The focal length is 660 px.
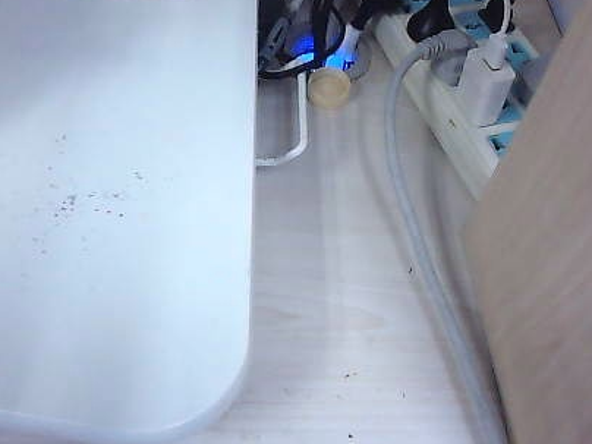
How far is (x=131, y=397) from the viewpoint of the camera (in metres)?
0.29

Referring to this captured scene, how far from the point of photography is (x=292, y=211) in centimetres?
43.8

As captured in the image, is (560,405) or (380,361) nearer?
(560,405)

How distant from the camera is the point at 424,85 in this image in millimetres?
486

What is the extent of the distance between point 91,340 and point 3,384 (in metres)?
0.04

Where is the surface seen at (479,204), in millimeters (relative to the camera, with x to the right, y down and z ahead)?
(111, -11, 404)

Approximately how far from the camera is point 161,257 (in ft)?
1.11

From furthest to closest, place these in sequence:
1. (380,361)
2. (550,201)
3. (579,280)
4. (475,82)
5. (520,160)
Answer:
1. (475,82)
2. (380,361)
3. (520,160)
4. (550,201)
5. (579,280)

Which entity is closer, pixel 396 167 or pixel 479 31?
pixel 396 167

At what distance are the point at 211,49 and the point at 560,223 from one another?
248 mm

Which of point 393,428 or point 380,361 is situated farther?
point 380,361

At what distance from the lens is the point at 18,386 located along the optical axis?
29.3 centimetres

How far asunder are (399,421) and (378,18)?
1.036 ft

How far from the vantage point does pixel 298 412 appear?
356mm

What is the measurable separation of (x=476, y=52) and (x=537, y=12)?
0.649 ft

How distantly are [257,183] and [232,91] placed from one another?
2.65 inches

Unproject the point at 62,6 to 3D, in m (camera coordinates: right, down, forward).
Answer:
(-0.160, -0.147, 0.453)

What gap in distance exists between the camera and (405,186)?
1.497 ft

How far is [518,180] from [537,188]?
0.073 feet

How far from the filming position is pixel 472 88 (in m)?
0.44

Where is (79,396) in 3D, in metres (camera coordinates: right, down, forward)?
(-0.095, 0.076, 0.293)

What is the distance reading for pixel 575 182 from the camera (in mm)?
295

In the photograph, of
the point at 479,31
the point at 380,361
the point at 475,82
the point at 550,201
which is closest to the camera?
the point at 550,201
